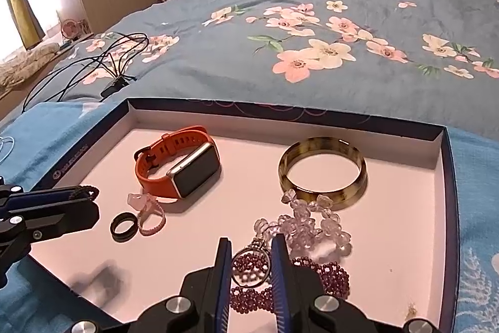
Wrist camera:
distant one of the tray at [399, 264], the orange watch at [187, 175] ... orange watch
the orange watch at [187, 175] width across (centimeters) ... 6
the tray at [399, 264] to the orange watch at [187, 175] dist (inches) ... 6
